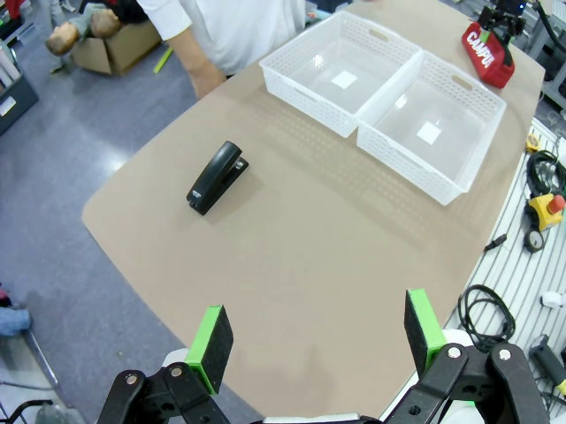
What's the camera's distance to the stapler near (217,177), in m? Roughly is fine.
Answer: 0.48 meters, roughly.
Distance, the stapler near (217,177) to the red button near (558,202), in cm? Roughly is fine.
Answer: Looks like 75 centimeters.
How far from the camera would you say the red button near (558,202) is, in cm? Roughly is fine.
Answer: 56 centimeters, roughly.
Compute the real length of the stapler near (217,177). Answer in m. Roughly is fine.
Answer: Estimated 0.12 meters.
